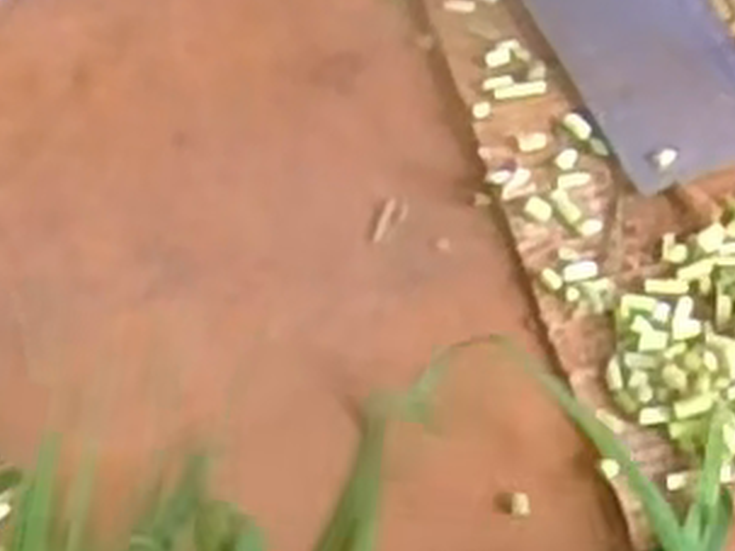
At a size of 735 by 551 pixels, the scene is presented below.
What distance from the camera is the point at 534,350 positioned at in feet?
1.76

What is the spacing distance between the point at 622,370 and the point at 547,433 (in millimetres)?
34

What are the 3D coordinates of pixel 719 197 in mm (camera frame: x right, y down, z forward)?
(130, -29, 558)

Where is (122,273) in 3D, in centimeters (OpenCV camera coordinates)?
(-9.3, -0.1, 60.0)

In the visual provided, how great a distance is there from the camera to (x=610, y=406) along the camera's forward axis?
20.13 inches

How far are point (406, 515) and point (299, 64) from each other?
23.6cm

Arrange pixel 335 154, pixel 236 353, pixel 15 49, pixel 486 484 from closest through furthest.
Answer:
pixel 486 484 → pixel 236 353 → pixel 335 154 → pixel 15 49

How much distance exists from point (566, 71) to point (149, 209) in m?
0.17

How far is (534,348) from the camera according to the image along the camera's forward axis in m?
0.54

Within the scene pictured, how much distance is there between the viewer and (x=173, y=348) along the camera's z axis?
0.57m

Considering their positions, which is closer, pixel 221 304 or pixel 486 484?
pixel 486 484

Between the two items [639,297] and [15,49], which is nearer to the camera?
[639,297]

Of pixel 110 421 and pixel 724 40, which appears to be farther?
pixel 724 40

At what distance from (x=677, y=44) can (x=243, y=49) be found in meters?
0.19

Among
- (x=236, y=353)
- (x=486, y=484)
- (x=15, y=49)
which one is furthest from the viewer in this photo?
(x=15, y=49)

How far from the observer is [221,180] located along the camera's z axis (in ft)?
2.05

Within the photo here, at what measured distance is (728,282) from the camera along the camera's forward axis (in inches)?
21.03

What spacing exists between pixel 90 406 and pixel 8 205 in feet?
0.38

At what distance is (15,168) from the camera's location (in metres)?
0.65

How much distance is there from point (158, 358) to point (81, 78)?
165 mm

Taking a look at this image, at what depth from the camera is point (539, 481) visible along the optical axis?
502mm

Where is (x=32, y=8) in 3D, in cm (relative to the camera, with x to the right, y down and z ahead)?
(-15.0, -12.0, 71.9)

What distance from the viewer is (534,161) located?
58.6cm
